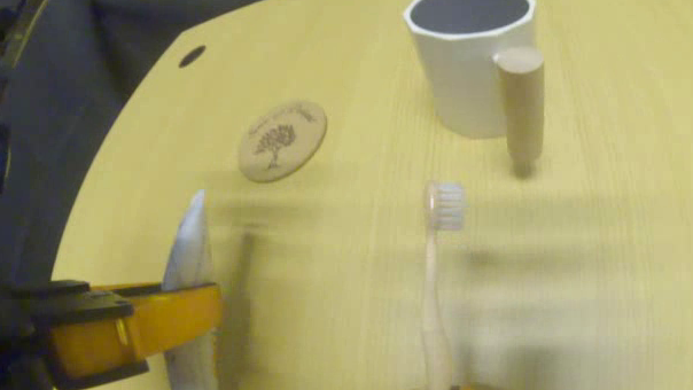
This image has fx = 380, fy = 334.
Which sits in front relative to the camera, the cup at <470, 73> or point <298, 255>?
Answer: the cup at <470, 73>
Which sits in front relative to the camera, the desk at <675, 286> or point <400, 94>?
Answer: the desk at <675, 286>
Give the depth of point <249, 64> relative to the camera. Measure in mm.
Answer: Roughly 445 millimeters from the viewpoint.
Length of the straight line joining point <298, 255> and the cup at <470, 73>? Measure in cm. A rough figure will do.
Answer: Looks like 18 centimeters.
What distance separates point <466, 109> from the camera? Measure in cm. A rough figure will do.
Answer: Point <466, 109> sits about 23 centimeters away.
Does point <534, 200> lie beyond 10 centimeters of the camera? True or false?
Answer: True.
